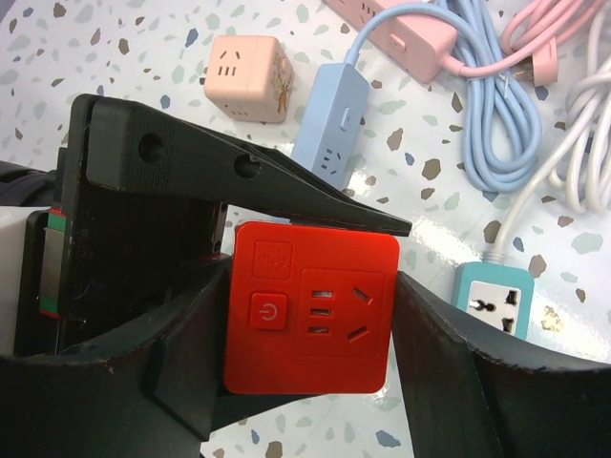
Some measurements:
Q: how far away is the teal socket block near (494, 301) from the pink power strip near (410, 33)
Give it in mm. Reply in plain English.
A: The vector from the pink power strip near (410, 33) to the teal socket block near (494, 301) has a length of 210 mm.
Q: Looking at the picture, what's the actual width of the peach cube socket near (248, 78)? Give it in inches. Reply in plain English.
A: The peach cube socket near (248, 78) measures 3.0 in across.
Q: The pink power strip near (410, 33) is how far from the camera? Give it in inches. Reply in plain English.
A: Looking through the camera, the pink power strip near (410, 33) is about 11.3 in away.
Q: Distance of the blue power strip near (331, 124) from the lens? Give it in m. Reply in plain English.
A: The blue power strip near (331, 124) is at a depth of 0.285 m.
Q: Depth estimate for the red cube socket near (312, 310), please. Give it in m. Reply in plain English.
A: Relative to the camera, the red cube socket near (312, 310) sits at a depth of 0.127 m.
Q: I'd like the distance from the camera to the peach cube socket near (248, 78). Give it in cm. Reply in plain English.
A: From the viewpoint of this photo, the peach cube socket near (248, 78) is 30.2 cm away.
